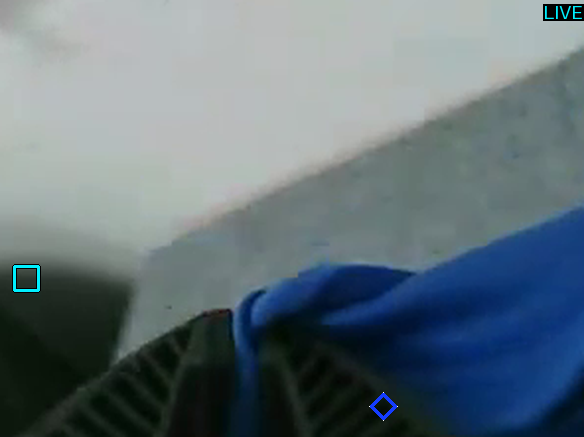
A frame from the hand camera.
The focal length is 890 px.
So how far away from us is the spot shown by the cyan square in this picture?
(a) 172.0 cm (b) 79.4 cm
(b)
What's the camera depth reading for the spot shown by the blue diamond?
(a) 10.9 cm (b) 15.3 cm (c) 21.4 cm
(a)
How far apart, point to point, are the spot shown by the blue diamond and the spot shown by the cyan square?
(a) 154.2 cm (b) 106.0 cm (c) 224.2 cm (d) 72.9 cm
(d)
